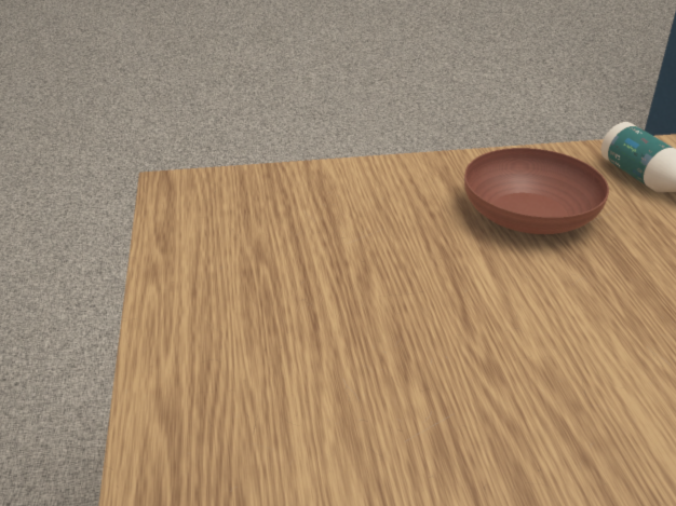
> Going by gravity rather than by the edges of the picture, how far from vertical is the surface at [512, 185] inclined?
About 61 deg.
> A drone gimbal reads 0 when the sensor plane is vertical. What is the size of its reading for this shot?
About 35 deg.
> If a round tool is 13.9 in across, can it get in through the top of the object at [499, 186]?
No.
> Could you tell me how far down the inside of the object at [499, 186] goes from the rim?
About 1.9 in.
